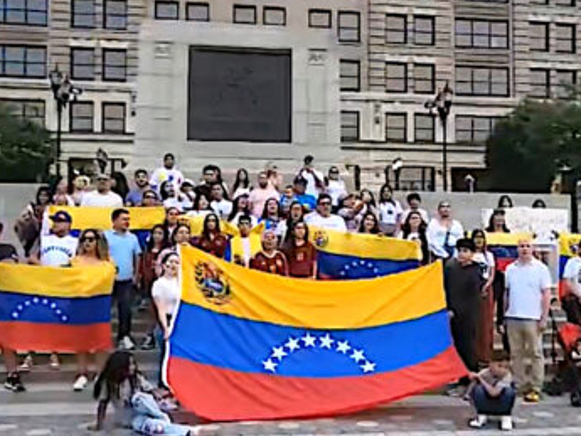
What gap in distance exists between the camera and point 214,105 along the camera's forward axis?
19228mm

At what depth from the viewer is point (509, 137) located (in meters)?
48.7

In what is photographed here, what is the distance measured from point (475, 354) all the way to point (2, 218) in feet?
32.4

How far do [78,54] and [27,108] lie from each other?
15.3 feet

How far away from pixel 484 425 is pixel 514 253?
497 cm

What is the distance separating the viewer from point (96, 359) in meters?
10.9

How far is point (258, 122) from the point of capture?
19.2 meters

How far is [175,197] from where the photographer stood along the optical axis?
577 inches

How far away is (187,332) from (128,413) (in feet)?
3.19

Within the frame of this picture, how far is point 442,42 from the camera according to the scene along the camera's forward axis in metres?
59.5

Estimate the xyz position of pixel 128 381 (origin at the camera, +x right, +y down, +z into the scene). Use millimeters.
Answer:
(-1513, 1534, 8406)

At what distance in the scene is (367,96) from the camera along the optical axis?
58.2 meters

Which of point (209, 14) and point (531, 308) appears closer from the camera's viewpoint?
point (531, 308)

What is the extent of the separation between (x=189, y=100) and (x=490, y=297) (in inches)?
398

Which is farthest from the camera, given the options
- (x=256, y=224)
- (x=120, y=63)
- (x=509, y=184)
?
(x=120, y=63)

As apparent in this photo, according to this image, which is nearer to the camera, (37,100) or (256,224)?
(256,224)

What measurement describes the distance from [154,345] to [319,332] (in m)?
2.79

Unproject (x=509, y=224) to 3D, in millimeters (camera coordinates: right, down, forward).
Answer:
(3698, 113, 14830)

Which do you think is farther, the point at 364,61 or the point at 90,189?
the point at 364,61

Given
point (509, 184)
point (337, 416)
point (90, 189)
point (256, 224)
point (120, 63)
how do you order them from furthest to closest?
point (120, 63)
point (509, 184)
point (90, 189)
point (256, 224)
point (337, 416)

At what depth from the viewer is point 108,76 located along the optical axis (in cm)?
5674

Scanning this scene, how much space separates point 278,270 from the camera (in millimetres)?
10092

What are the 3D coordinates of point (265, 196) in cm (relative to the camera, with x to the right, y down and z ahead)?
(-40, -35, 1438)
